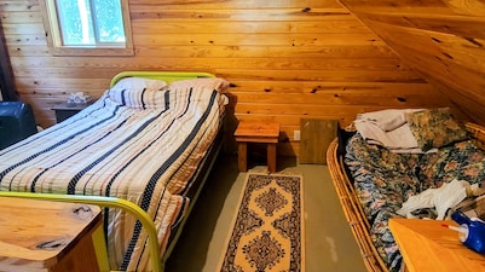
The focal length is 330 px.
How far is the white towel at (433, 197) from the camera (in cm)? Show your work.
Endpoints: (397, 213), (471, 186)
Physical span: about 40.1 cm
Span in pixels = sqrt((471 - 397)^2 + (213 - 186)^2) = 79 px
Distance from the camera = focal length * physical span / span in pixels = 330 * 40.1 / 79 = 167.5 cm
